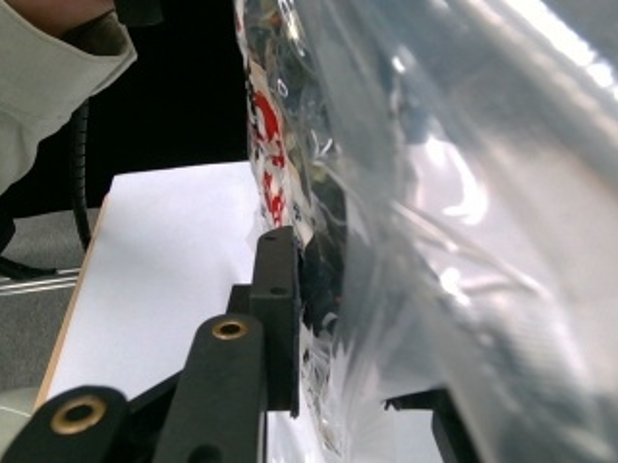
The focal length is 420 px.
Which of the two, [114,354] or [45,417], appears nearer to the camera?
[45,417]

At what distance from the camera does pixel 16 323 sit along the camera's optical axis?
1250 mm

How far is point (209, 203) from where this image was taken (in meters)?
0.413

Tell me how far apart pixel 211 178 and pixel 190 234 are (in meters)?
0.101

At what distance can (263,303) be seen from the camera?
0.078 meters

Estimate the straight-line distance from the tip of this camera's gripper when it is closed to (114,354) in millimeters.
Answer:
218

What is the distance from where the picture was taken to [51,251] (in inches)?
59.23

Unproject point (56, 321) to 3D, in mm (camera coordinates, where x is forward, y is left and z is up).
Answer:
(1253, 778, -277)

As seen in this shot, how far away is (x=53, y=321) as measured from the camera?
4.118ft

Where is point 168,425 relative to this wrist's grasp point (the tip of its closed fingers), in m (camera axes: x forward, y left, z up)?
(-0.060, 0.022, -0.016)

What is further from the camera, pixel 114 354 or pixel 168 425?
pixel 114 354

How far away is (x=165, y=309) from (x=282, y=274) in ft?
0.794

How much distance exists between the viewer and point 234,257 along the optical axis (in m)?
0.348

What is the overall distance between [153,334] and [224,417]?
9.91 inches

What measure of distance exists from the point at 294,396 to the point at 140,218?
354 mm

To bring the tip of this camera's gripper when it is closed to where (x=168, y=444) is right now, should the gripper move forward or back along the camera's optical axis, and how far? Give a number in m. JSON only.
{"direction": "back", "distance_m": 0.063}

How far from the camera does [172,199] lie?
0.419m

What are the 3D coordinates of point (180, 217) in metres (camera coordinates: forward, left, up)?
(0.394, 0.122, 0.014)

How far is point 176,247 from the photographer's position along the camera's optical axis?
357 mm

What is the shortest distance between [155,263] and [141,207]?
0.303 feet

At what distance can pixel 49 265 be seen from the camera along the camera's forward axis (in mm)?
1440

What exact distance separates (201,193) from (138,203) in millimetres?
64

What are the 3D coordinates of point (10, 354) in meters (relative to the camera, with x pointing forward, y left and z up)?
(1.158, 0.858, -0.352)

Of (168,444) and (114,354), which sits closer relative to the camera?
(168,444)
